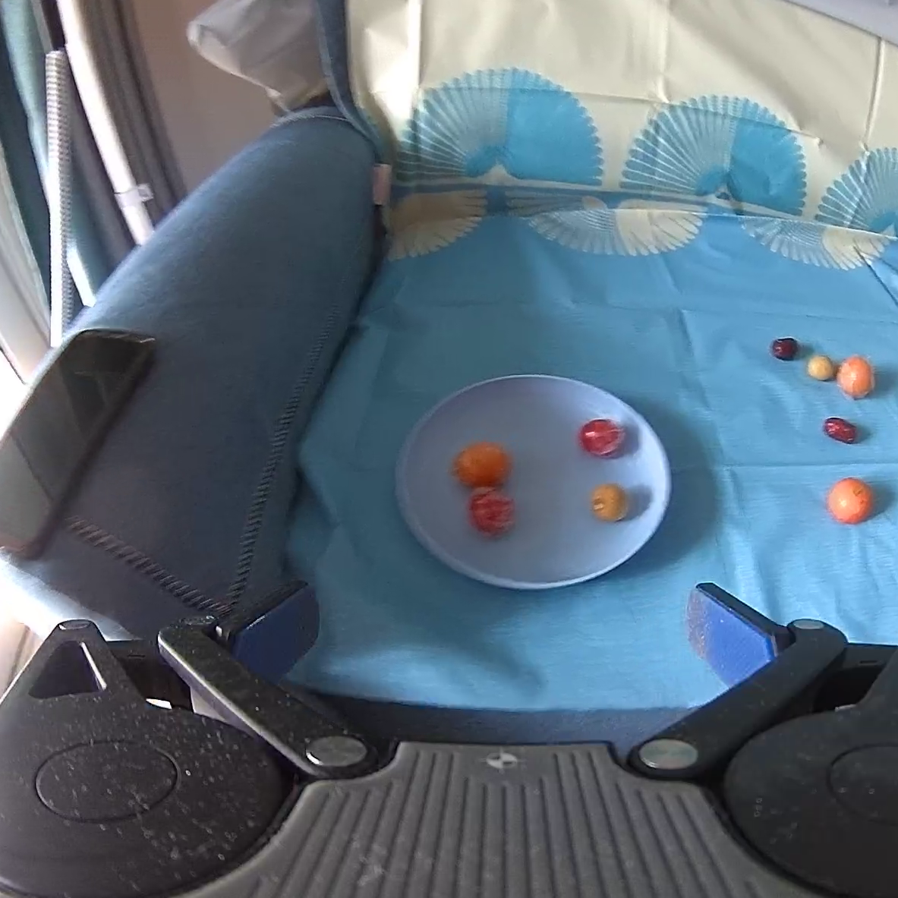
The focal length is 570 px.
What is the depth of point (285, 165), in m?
0.521
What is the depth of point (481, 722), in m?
0.310
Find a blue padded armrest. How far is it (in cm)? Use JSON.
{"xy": [218, 370], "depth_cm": 34.9}
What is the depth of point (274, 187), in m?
0.485
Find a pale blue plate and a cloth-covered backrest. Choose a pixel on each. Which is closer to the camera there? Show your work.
Pale blue plate: at (522, 559), depth ≈ 38.0 cm
Cloth-covered backrest: at (675, 80), depth ≈ 58.4 cm
Compare the depths: 38.0 < 58.4
Closer: pale blue plate
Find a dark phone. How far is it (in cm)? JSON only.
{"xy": [59, 437], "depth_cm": 24.9}
